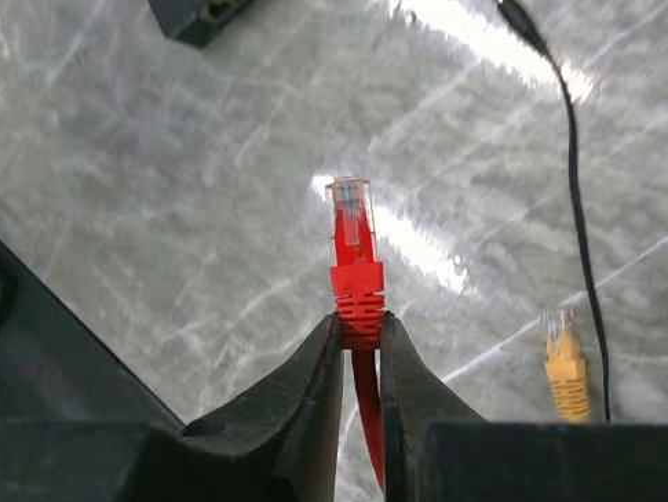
* **estimated depth of pixel column 504, row 395:** 0.230 m.
* **depth reading for pixel column 62, row 283:** 0.370 m.
* **range to pixel column 18, row 173:** 0.382 m.
* **pixel column 97, row 262 depth estimate:** 0.351 m.
* **farthest of pixel column 548, row 178 and pixel column 127, row 402:** Pixel column 127, row 402.
* **3D distance between pixel column 504, row 395 and pixel column 127, row 402:** 0.236 m.
* **pixel column 109, row 25 depth value:** 0.328 m.
